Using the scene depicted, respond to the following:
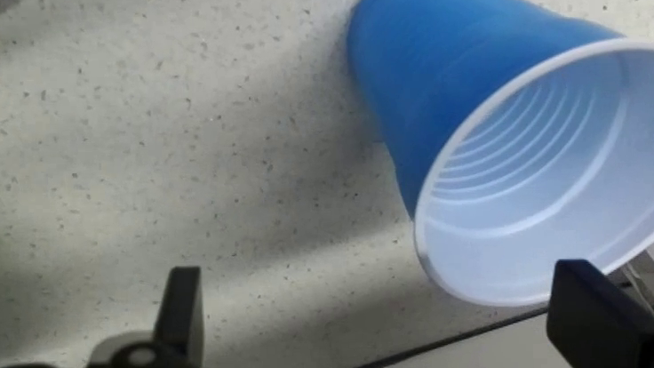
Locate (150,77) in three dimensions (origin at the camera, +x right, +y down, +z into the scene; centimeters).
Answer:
(-7.3, -4.4, 26.3)

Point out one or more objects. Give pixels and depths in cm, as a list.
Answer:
- speckled white bench [168, 125]: 27.7 cm
- blue plastic cup [454, 71]: 19.0 cm

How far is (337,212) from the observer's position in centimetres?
33.2

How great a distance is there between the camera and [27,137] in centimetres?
26.1

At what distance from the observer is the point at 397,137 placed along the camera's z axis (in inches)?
8.17

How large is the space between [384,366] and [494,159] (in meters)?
0.193

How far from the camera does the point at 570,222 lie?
9.30 inches

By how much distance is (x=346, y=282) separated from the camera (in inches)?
14.25

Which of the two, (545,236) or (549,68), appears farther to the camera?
(545,236)

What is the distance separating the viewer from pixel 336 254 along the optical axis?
0.348m

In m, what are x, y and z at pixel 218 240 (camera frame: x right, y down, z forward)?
(-0.055, 0.028, 0.321)

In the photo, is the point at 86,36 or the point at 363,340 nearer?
the point at 86,36

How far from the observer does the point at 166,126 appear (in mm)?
277

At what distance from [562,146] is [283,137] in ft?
0.380

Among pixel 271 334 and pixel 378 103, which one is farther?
pixel 271 334

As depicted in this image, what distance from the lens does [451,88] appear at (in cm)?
18.5

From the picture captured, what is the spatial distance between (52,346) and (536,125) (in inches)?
10.19

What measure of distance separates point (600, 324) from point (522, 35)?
82 mm
